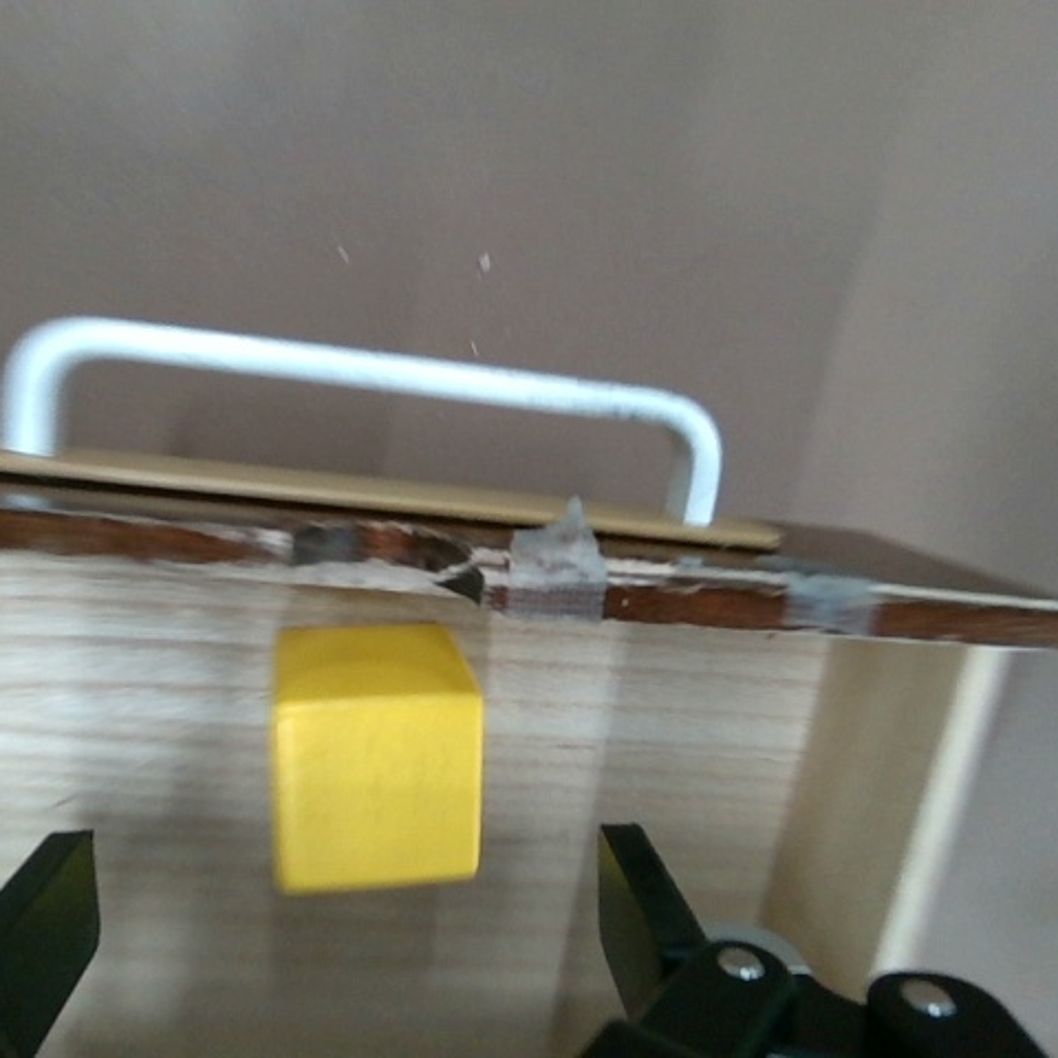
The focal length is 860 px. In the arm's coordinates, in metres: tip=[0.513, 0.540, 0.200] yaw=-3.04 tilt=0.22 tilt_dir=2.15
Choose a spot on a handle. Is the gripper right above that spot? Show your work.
Handle: pixel (358, 378)
Where the gripper would land: (345, 776)
Gap right in the image ≈ 0.007 m
Gap up in the image ≈ 0.081 m
Image right, in the arm's axes = (cos(yaw), sin(yaw)) = (cos(-3.04), sin(-3.04)) = (-0.995, -0.101)
Image up, in the arm's axes = (-sin(yaw), cos(yaw)) = (0.101, -0.995)
Move = gap right × image right + gap up × image up = 0.007 × (-0.995, -0.101) + 0.081 × (0.101, -0.995) = (0.001, -0.081) m
Goal = tip + move = (0.513, 0.540) + (0.001, -0.081) = (0.514, 0.459) m
Distance to move = √(0.001² + (-0.081)²) = 0.081 m
Lined up (within 0.02 m)? 0.081 ≥ 0.02, so no
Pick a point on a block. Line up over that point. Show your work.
Block: pixel (375, 757)
Where the gripper would land: (345, 776)
Gap right in the image ≈ 0.006 m
Gap up in the image ≈ 0.003 m
Image right, in the arm's axes = (cos(yaw), sin(yaw)) = (cos(-3.04), sin(-3.04)) = (-0.995, -0.101)
Image up, in the arm's axes = (-sin(yaw), cos(yaw)) = (0.101, -0.995)
Move = gap right × image right + gap up × image up = 0.006 × (-0.995, -0.101) + 0.003 × (0.101, -0.995) = (-0.006, -0.004) m
Goal = tip + move = (0.513, 0.540) + (-0.006, -0.004) = (0.507, 0.536) m
Distance to move = √((-0.006)² + (-0.004)²) = 0.007 m
Lined up to begin with (within 0.02 m)? 0.007 < 0.02, so yes
